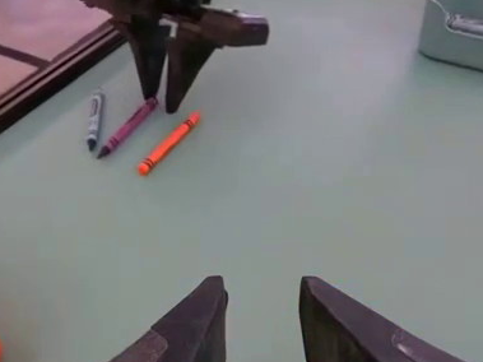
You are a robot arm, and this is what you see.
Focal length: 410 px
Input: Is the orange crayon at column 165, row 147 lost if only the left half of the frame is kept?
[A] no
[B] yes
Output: [A] no
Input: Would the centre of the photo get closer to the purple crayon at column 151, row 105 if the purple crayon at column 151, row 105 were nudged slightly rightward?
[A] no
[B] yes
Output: [B] yes
